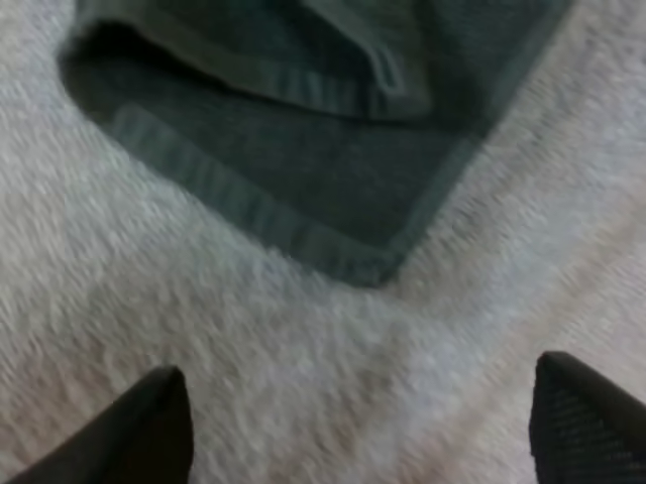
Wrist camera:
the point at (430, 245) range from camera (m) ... 0.20
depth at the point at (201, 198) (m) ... 0.19
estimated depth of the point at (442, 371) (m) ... 0.19
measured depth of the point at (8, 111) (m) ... 0.19
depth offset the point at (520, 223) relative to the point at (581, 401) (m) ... 0.12
